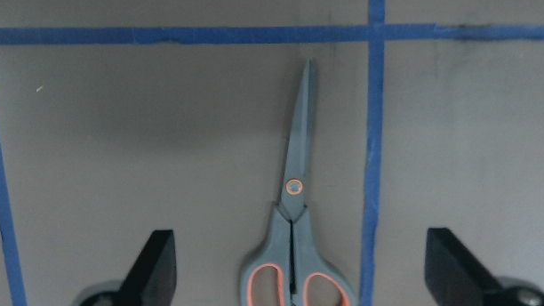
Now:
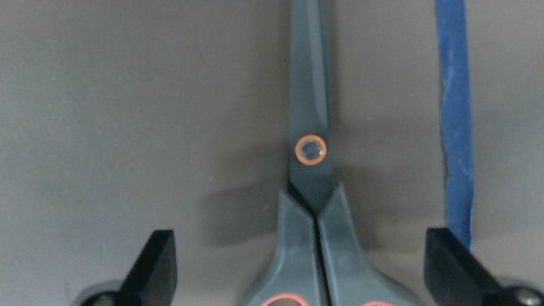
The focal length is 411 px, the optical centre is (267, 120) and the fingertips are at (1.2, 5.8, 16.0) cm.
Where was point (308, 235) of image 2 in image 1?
[287, 232]
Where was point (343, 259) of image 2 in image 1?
[304, 247]
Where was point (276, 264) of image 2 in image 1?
[267, 246]
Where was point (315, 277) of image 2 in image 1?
[287, 255]
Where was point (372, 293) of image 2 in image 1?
[317, 268]
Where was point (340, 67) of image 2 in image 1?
[314, 145]
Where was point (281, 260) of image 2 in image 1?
[270, 244]
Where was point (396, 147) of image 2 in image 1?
[339, 190]
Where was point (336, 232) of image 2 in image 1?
[302, 233]
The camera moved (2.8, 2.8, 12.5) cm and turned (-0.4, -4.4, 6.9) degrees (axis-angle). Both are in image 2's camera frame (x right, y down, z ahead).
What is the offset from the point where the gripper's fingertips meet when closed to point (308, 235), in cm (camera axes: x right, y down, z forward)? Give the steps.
Match in image 1: (287, 232)
Lens distortion: small
Without the rotation = (287, 232) rotated by (0.4, 4.4, -6.9) degrees = (332, 225)
Parallax in x = 332 − 308 = 24 px
Pixels from centre = 332 − 267 = 65 px
Depth = (focal length × move right − pixels from centre × move ahead) / parallax = (411 × 2.8 − 65 × 12.5) / 24 = (1150.8 − 812.5) / 24 = 338.3 / 24 = 14.1 cm
Right of the camera = (x − centre x) × depth / focal length = (308 − 267) × 14.1 / 411 = 1.4 cm
Down from the camera = (y − centre y) × depth / focal length = (235 − 120) × 14.1 / 411 = 3.9 cm
From the fingertips = (right, down, depth) − fingertips = (1.4, 3.9, 14.1) − (1.2, 5.8, 16.0) = (0.2, -1.9, -1.9) cm
Between the fingers? no
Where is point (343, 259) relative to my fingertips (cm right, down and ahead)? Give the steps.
Match in image 1: (304, 247)
Lens distortion: small
Without the rotation = (304, 247) rotated by (0.4, 4.4, -6.9) degrees = (351, 238)
Parallax in y = 238 − 259 = -21 px
Pixels from centre = 238 − 120 = 118 px
Depth = (focal length × move down − pixels from centre × move ahead) / parallax = (411 × 2.8 − 118 × 12.5) / (-21) = (1150.8 − 1475) / (-21) = -324.2 / (-21) = 15.4 cm
Right of the camera = (x − centre x) × depth / focal length = (343 − 267) × 15.4 / 411 = 2.8 cm
Down from the camera = (y − centre y) × depth / focal length = (259 − 120) × 15.4 / 411 = 5.2 cm
From the fingertips = (right, down, depth) − fingertips = (2.8, 5.2, 15.4) − (1.2, 5.8, 16.0) = (1.6, -0.6, -0.6) cm
Between the fingers? yes
